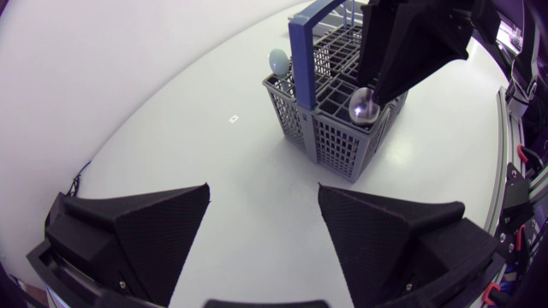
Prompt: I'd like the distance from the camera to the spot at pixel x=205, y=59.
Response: Looks like 0.601 metres.

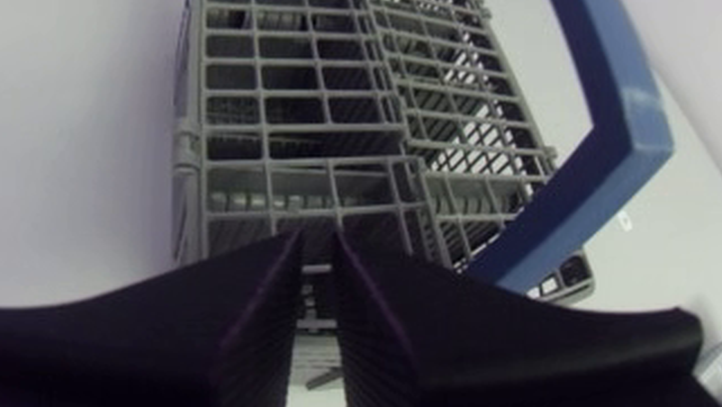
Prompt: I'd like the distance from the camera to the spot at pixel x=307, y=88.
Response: Looks like 0.180 metres.

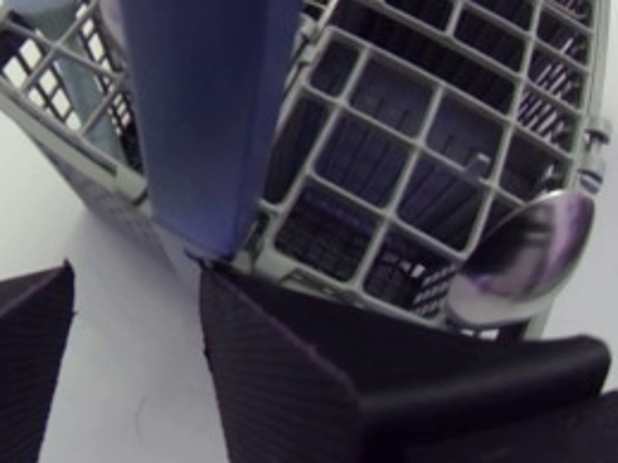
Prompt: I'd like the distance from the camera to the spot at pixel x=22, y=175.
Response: Looks like 0.219 metres.

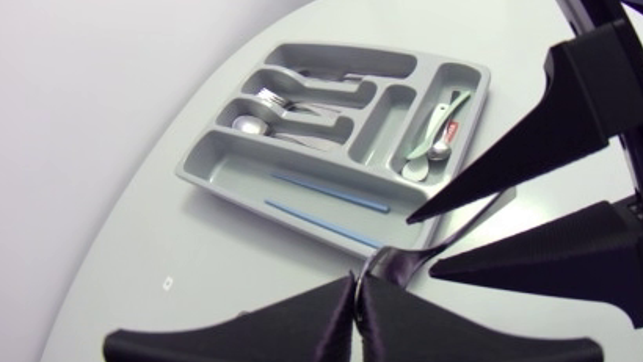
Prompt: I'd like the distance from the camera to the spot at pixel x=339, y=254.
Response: Looks like 0.376 metres.

